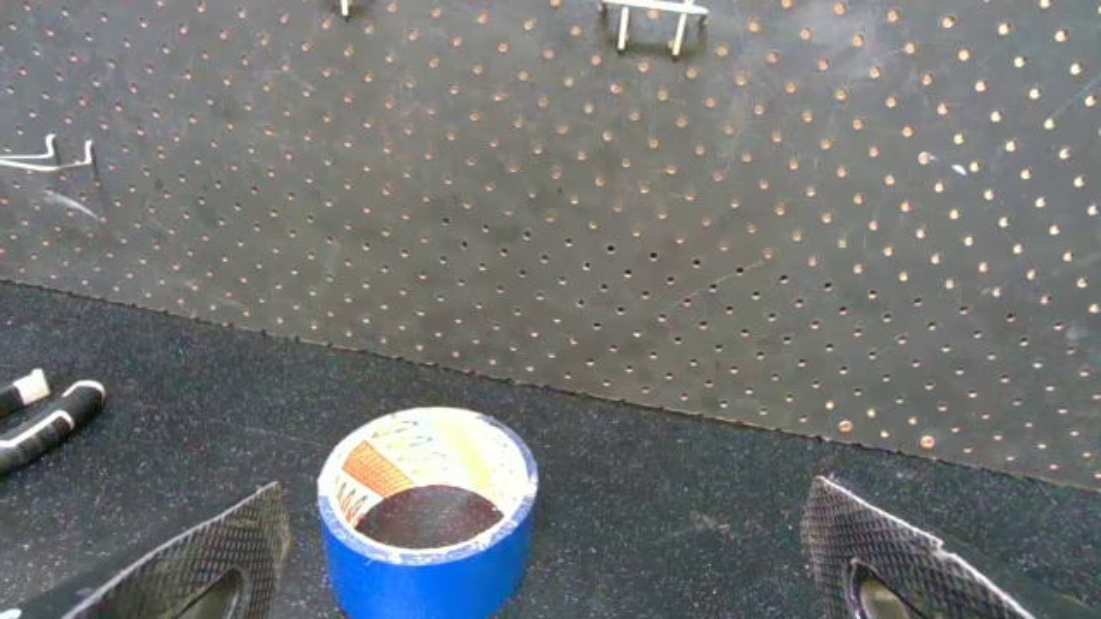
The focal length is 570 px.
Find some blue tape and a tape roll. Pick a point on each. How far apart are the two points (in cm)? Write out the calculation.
Blue tape: at (453, 583), depth ≈ 20.8 cm
Tape roll: at (425, 447), depth ≈ 27.3 cm
Difference across the image ≈ 4.3 cm
Depth difference = 27.3 - 20.8 = 6.5 cm
Distance = √(difference across the image² + depth difference²) = √(4.3² + 6.5²) = 7.8 cm
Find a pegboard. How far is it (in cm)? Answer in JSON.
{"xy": [754, 231], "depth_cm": 32.0}
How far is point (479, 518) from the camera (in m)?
0.280
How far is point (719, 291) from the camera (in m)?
0.337
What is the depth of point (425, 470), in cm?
28.0
